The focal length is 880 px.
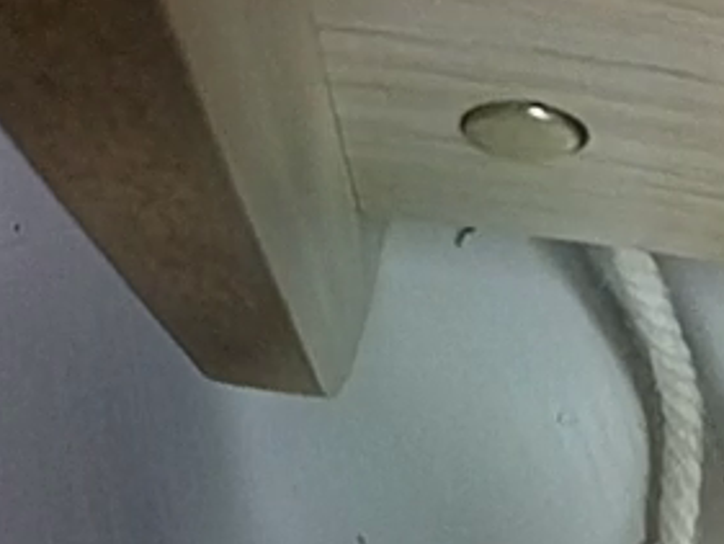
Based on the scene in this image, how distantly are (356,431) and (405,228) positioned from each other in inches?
1.16

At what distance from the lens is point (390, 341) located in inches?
4.59

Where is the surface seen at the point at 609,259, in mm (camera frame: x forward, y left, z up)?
(120, -35, 2)

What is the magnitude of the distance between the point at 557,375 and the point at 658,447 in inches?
0.67

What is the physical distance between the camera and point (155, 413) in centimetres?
11.2

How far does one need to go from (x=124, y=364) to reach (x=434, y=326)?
1.65 inches

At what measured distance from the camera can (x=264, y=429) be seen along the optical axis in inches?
4.40

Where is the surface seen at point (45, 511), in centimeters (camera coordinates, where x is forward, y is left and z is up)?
(10.7, 4.2, -3.0)

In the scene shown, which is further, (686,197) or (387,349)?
(387,349)

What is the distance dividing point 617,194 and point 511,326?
48mm

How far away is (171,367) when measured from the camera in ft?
0.376

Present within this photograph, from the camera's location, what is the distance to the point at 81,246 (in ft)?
0.398

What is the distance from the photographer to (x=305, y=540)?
10.7cm

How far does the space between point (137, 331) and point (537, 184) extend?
6.5 cm

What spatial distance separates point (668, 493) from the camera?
11.0 cm

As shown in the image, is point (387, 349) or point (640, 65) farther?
point (387, 349)

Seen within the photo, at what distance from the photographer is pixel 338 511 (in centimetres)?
10.8

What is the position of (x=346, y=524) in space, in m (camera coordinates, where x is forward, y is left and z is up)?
(0.108, 0.002, -0.032)

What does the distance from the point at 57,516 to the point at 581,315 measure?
7.6 cm

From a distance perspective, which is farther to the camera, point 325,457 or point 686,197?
point 325,457

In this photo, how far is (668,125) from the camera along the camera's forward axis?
0.060 meters
